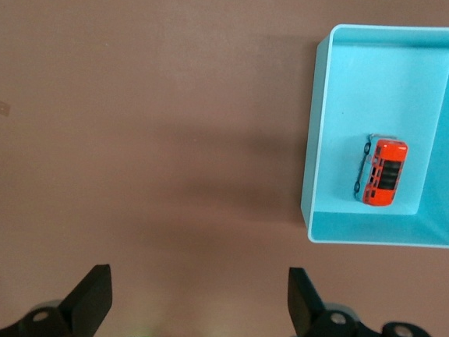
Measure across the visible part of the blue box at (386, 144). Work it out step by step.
Real size ≈ 32.4 cm
Edges: (384, 244), (390, 26)
Size in the image = √((390 − 384)² + (244 − 26)²) = 218 px
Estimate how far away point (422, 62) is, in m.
0.498
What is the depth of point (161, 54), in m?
0.511
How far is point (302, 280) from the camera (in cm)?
13.2
